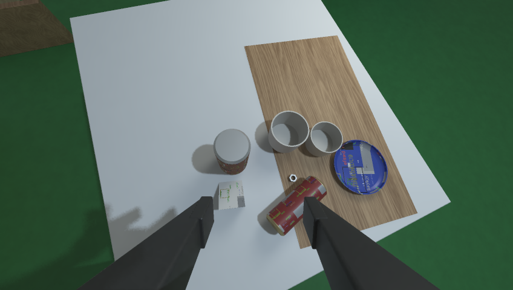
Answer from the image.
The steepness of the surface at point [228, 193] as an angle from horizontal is 41 deg.
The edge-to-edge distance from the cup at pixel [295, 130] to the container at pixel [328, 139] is 8 millimetres.
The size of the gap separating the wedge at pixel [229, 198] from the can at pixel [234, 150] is 14 millimetres.
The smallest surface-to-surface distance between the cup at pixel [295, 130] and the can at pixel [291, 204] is 67 millimetres.
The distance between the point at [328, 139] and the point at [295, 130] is 86 millimetres.
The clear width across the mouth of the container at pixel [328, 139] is 72 millimetres.
